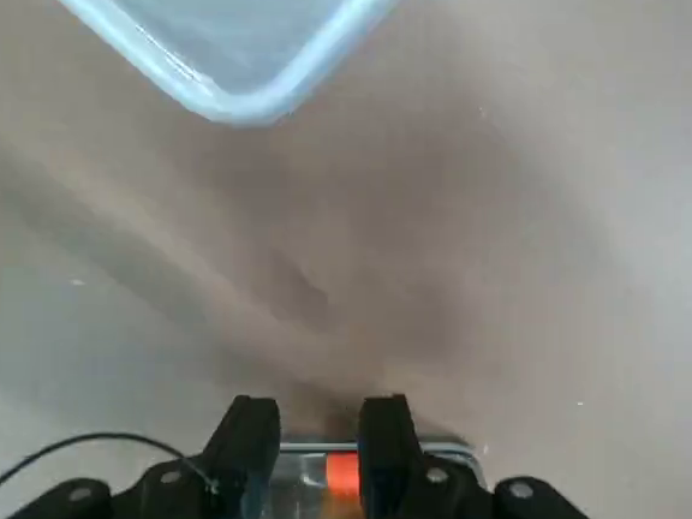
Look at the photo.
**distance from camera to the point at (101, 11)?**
It's 14.1 centimetres away.

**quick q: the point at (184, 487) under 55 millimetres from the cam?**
no

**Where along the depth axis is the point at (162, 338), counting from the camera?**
Estimated at 20.6 centimetres.

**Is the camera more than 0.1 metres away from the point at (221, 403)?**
yes

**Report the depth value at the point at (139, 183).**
Approximately 17.1 centimetres.

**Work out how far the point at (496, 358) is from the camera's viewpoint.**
Depth: 20.1 centimetres.

